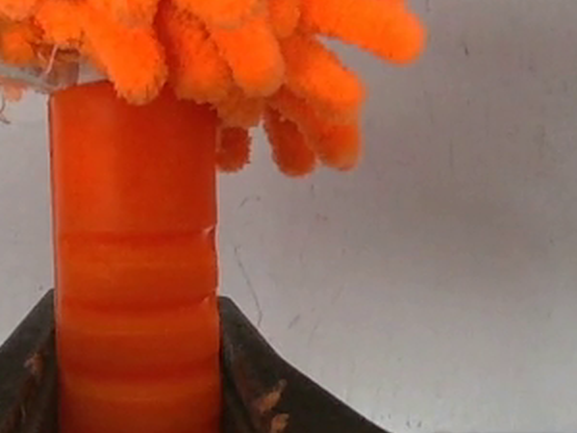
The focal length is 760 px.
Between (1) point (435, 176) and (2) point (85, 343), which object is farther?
(1) point (435, 176)

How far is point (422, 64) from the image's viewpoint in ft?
0.983

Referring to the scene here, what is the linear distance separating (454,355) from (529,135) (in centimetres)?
8.7

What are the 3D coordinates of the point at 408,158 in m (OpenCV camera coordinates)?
(0.044, -0.022, 0.298)

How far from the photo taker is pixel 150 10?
8.7 centimetres

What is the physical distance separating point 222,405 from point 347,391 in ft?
0.621

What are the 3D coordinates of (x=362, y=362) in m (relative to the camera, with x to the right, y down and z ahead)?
(0.027, 0.055, 0.292)

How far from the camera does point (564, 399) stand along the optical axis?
301mm

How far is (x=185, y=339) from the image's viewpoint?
0.107 m

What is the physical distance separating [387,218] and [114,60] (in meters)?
0.214

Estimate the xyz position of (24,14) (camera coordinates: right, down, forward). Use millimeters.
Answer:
(-31, -24, 86)

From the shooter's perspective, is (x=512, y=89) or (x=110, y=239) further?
(x=512, y=89)

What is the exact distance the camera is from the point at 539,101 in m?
0.304

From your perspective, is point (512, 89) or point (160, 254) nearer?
point (160, 254)

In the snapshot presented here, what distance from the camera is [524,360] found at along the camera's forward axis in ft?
0.983

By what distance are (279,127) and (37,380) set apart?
0.052 meters

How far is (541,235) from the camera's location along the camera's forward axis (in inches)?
11.90

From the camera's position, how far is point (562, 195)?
304 millimetres

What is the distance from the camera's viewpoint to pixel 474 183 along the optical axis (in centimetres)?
30.0

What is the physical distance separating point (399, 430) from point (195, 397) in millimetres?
201

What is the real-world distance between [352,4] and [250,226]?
18.9 centimetres
